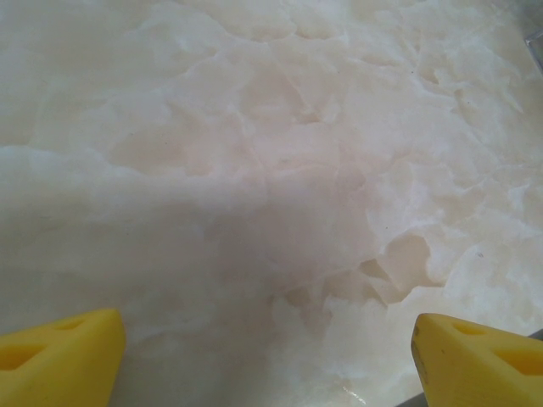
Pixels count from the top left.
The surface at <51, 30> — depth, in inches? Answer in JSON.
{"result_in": 4.6}
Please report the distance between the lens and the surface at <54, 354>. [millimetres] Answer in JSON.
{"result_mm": 67}
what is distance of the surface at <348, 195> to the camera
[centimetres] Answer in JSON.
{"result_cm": 14.5}
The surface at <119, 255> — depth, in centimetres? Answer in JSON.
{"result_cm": 10.8}
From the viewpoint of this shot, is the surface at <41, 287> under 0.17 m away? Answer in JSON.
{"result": true}
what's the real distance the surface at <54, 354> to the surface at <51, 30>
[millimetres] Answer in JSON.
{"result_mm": 110}
